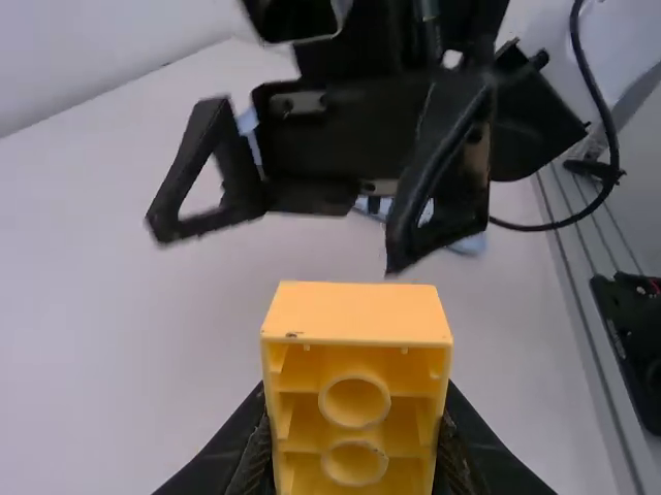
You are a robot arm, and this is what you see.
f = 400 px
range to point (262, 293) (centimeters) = 37
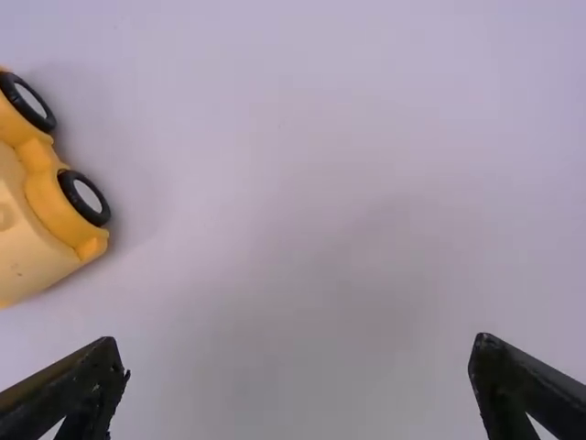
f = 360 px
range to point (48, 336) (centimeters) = 16
